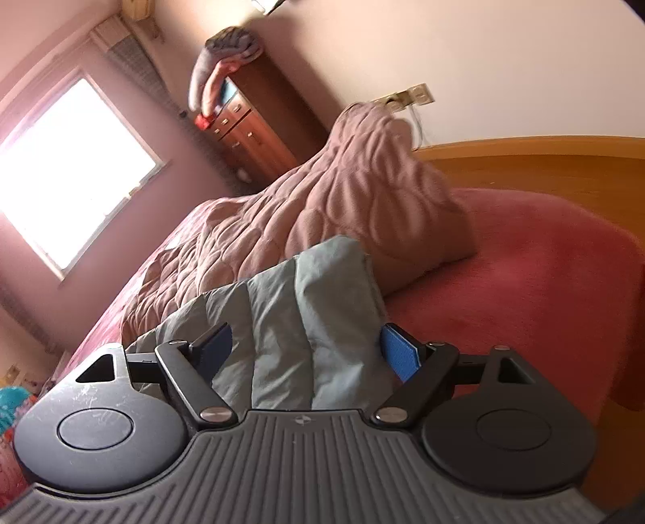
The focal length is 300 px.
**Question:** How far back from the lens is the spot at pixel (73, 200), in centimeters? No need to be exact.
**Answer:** 187 cm.

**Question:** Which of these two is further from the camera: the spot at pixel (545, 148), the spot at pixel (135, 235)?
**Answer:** The spot at pixel (135, 235).

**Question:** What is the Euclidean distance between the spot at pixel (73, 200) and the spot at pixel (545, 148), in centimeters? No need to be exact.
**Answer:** 316 cm.

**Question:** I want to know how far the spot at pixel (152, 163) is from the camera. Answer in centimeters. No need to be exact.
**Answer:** 223 cm.

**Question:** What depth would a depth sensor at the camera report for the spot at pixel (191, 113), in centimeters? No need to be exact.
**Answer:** 218 cm.

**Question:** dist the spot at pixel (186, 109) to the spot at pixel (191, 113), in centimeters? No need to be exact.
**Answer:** 6 cm.

